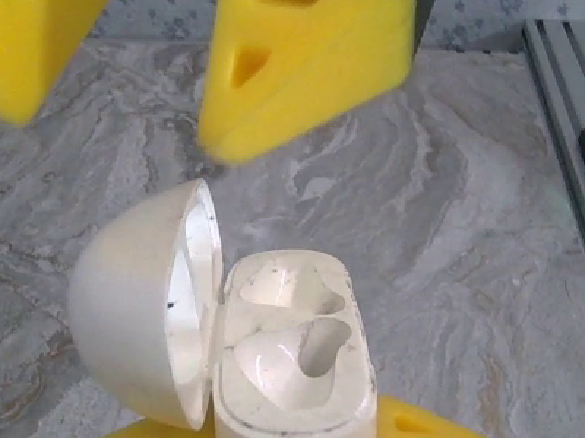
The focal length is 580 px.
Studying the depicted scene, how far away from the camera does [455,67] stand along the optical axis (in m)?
0.602

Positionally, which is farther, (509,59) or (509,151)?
(509,59)

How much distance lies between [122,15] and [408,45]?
71.6 centimetres

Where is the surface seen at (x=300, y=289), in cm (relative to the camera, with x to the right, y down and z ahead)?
(0.1, 1.1, 9.2)

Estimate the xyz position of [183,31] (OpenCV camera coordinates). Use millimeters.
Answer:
(-140, -241, 732)

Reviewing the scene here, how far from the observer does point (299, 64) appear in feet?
0.261

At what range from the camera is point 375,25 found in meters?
0.080

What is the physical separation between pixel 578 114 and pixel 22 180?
0.511m

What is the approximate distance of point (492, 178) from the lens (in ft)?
1.582

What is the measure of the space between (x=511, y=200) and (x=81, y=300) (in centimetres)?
44.6

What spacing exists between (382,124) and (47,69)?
45.2cm

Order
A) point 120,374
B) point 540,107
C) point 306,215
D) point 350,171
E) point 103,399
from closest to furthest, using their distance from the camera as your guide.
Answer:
point 120,374 < point 103,399 < point 306,215 < point 350,171 < point 540,107

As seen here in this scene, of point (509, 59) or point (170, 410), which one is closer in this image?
point (170, 410)

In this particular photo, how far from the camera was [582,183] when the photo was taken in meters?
0.474

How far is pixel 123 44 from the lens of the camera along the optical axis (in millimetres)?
655

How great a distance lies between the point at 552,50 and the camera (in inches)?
24.35

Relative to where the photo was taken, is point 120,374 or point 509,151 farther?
point 509,151

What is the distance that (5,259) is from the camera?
43.5 cm

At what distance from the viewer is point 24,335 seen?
0.387m

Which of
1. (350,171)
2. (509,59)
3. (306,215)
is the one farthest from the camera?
(509,59)

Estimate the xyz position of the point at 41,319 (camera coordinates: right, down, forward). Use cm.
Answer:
(-17.5, 7.0, 39.6)

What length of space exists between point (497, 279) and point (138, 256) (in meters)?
0.383

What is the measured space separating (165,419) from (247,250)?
0.368 m
